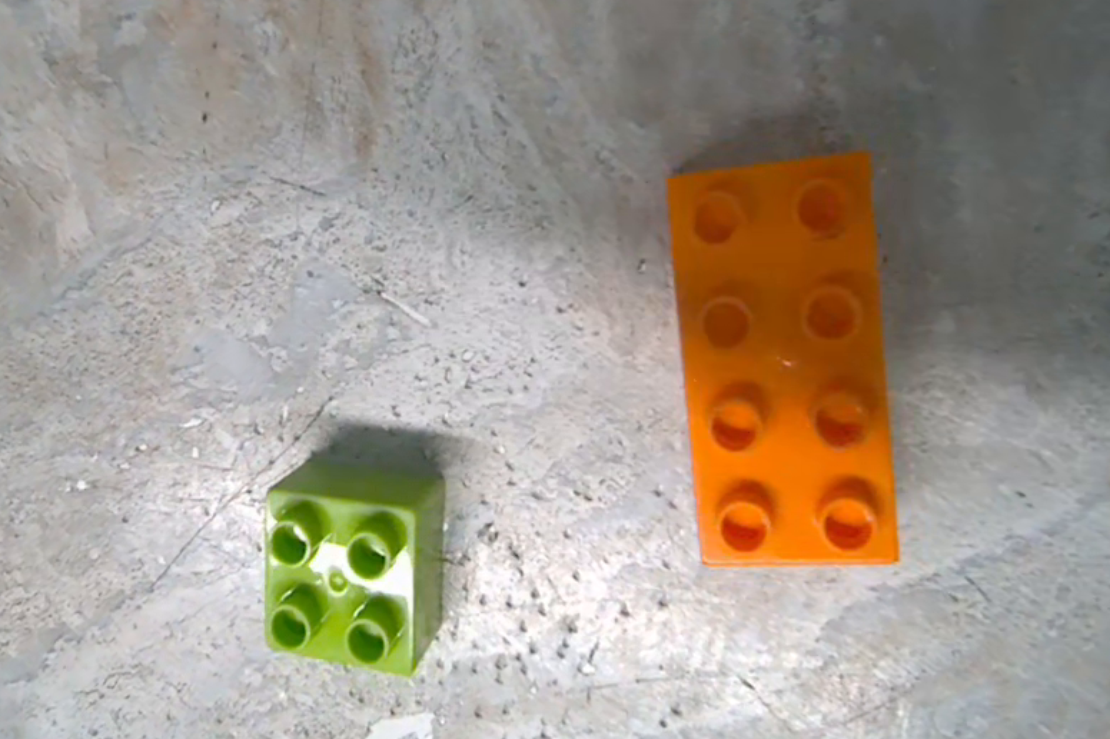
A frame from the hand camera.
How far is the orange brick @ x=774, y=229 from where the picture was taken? 16.0 centimetres.
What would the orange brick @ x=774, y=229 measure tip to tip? 6.3 centimetres.
